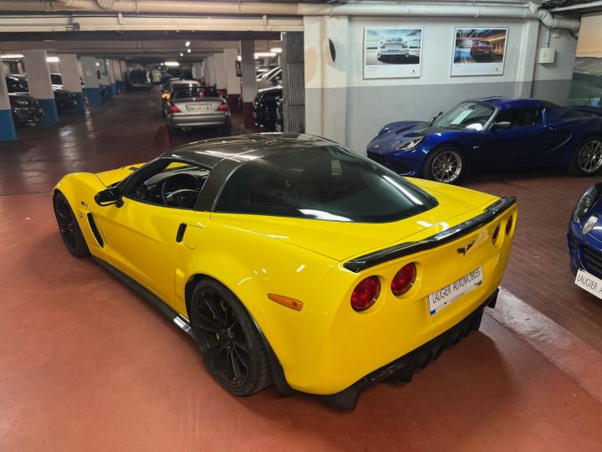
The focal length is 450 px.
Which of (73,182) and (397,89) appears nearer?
(73,182)

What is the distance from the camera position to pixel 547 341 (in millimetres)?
2828

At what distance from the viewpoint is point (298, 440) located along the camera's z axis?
2104mm

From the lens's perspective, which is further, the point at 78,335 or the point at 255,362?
the point at 78,335

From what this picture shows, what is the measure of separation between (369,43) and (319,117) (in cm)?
154

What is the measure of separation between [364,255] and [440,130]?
5.11 meters

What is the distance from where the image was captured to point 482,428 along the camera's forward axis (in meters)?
2.14

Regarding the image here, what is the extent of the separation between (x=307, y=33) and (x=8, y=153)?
746cm

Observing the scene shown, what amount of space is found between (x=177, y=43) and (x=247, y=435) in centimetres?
2186

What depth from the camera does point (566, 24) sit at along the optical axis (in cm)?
882

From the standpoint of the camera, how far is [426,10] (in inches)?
309

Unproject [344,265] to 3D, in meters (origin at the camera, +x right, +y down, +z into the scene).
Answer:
(0.17, 0.16, 1.79)

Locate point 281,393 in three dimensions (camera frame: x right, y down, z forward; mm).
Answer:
(-96, 815, 2199)

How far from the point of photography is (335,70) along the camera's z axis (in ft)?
25.4

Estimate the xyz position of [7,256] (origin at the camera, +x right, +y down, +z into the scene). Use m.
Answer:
(-2.82, 0.29, 4.34)

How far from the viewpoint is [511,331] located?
9.64 ft

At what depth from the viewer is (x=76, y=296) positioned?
3510mm

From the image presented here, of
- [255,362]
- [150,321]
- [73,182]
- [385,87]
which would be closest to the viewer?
[255,362]

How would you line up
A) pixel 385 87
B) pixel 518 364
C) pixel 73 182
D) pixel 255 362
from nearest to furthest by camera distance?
pixel 255 362, pixel 518 364, pixel 73 182, pixel 385 87

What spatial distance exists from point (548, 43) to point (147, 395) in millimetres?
9871

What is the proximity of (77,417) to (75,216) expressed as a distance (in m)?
2.08

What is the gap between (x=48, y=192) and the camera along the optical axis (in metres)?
6.80
